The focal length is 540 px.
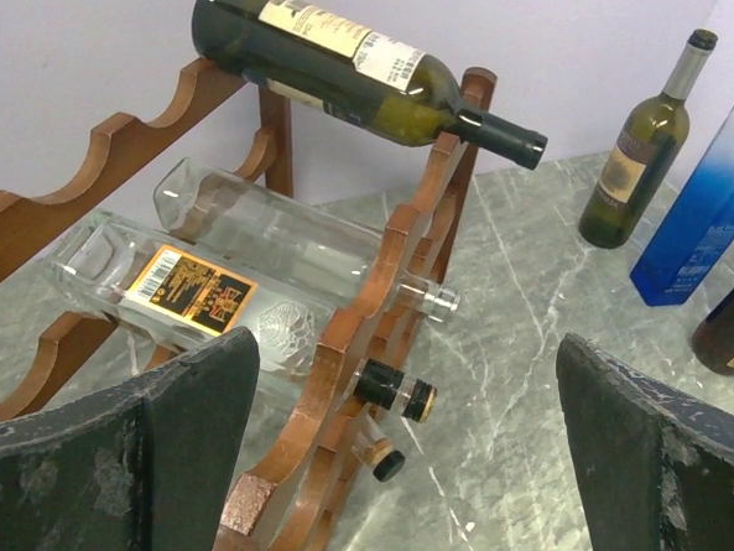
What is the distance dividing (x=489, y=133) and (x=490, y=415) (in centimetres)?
28.2

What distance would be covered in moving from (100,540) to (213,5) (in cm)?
42.6

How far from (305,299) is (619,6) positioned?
0.635m

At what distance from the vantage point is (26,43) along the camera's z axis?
0.501 metres

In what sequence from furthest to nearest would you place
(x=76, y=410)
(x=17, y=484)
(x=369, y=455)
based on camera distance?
(x=369, y=455) > (x=76, y=410) > (x=17, y=484)

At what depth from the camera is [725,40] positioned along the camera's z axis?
751 millimetres

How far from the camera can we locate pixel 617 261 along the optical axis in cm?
70.3

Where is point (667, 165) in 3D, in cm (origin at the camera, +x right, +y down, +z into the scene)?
(36.6, -13.4, 61.2)

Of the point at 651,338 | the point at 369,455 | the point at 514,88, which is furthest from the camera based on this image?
the point at 514,88

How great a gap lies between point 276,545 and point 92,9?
18.55 inches

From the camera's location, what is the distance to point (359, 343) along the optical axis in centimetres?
29.1

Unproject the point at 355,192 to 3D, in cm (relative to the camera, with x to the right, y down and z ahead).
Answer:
(-1.4, -11.6, 75.5)

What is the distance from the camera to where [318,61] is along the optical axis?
0.410 meters

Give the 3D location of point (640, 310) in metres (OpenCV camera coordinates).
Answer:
(0.348, 0.044, 0.644)

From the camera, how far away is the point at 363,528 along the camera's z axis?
45.4 cm

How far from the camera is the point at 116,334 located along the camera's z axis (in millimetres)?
568

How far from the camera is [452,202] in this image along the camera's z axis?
538mm

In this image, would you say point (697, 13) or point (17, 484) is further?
point (697, 13)

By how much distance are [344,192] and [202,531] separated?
0.652m

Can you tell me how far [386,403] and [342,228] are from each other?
0.496 ft

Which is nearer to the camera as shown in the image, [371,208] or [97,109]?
[97,109]

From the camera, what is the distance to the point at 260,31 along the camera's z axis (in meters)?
0.416

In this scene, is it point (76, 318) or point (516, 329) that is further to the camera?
point (516, 329)
